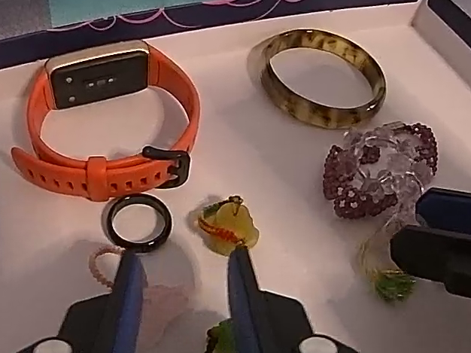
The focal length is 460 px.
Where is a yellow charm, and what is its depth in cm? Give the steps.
Location: (226, 223)
Endpoints: (205, 238), (250, 216)
Size in pixels = √((250 − 205)² + (238 − 216)²) = 50 px
True size ≈ 1.6 cm
Distance = focal length × true size / size in pixels = 460 × 1.6 / 50 = 14.7 cm
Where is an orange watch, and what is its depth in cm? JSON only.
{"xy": [88, 76], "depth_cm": 17.9}
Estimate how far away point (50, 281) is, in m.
0.14
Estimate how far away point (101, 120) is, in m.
0.19
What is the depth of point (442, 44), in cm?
23.6
